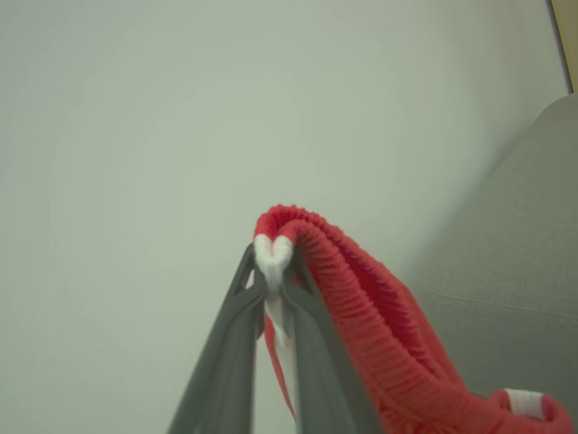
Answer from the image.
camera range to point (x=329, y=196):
612 millimetres
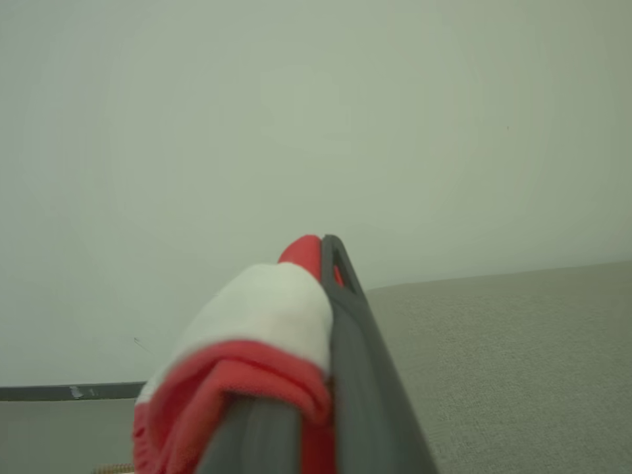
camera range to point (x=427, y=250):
661 millimetres
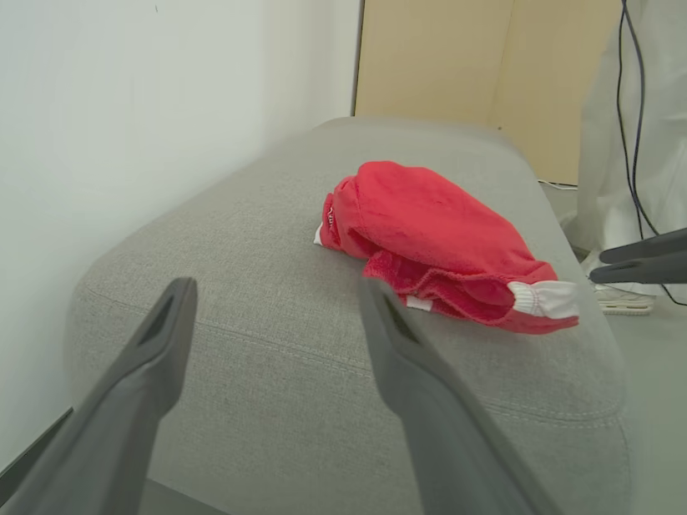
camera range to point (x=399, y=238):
323 millimetres
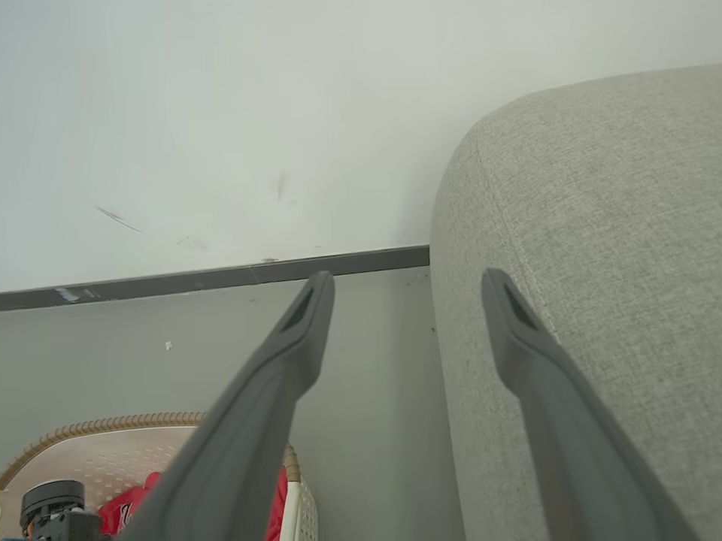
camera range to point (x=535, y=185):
191 millimetres
